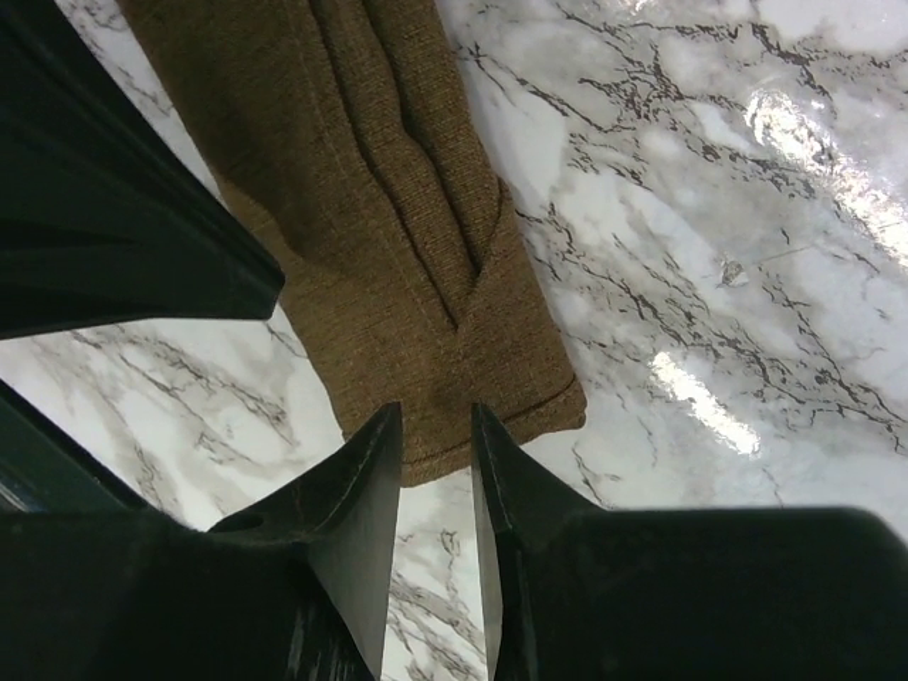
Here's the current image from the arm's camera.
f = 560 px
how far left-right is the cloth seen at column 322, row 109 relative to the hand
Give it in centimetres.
2.9 cm left.

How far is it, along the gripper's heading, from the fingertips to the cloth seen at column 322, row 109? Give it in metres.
0.062 m.

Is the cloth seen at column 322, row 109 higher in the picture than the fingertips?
Yes.

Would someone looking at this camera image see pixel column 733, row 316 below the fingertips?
No.

